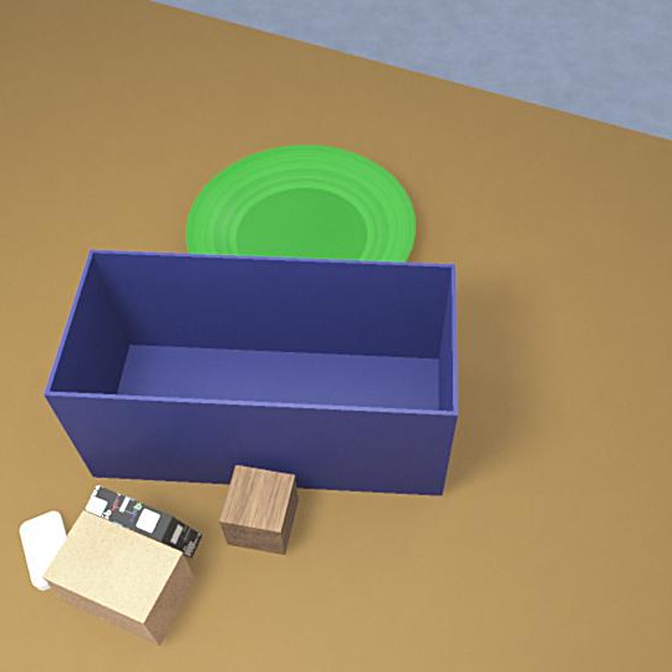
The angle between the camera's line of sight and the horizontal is 55 deg.
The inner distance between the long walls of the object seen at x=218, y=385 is 15.2 centimeters.
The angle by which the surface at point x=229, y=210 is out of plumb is 72 deg.
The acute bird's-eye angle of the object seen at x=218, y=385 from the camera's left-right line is 4 deg.
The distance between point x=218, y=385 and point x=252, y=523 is 18.9 centimeters.
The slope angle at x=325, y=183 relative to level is 16 deg.
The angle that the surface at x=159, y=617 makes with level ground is 90 deg.
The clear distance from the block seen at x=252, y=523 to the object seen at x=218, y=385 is 0.6 centimeters.
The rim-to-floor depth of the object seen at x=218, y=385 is 15.1 centimeters.
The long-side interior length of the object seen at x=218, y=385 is 33.3 centimeters.
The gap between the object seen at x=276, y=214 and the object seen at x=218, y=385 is 3.1 centimeters.
